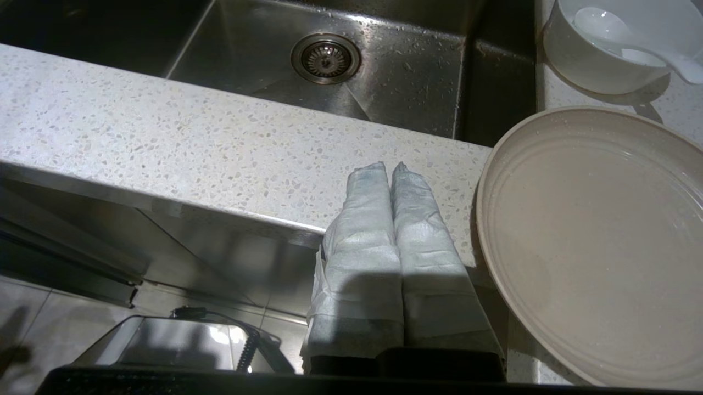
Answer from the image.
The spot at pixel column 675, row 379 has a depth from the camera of 20.3 centimetres.
